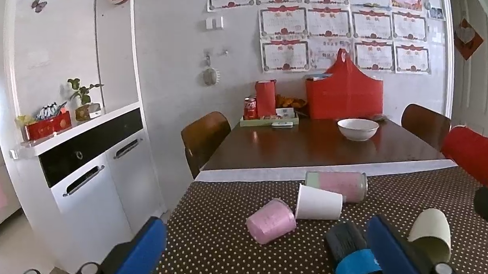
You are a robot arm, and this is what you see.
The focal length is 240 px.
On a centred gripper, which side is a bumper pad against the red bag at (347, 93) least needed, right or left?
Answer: Left
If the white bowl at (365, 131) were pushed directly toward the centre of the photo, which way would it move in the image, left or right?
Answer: Left
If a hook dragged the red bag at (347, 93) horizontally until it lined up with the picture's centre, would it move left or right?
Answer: Left
